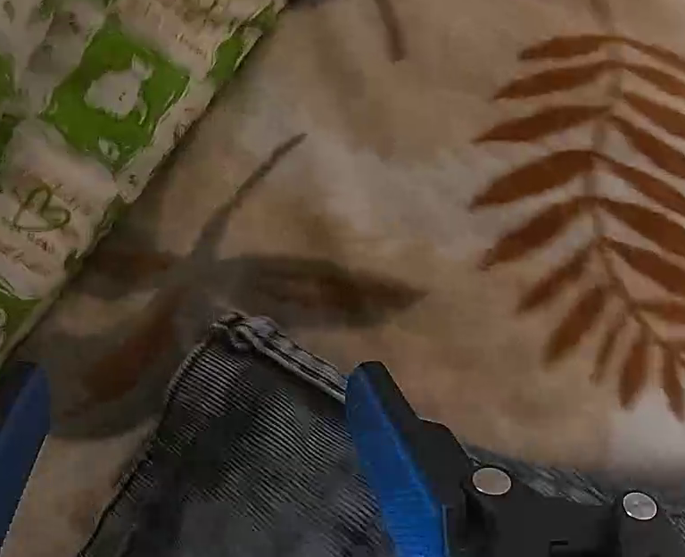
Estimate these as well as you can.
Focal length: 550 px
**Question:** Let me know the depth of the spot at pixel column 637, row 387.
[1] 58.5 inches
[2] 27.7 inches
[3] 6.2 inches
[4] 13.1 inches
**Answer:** [3]

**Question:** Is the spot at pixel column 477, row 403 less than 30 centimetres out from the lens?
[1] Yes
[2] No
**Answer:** [1]

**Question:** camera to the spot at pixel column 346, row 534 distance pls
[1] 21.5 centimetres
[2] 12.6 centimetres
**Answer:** [2]

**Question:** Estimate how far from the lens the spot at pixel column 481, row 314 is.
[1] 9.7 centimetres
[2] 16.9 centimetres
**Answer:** [2]

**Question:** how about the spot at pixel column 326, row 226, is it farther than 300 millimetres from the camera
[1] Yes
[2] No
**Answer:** [2]

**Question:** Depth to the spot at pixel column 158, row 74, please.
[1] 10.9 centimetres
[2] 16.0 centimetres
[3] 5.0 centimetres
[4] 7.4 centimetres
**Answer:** [2]

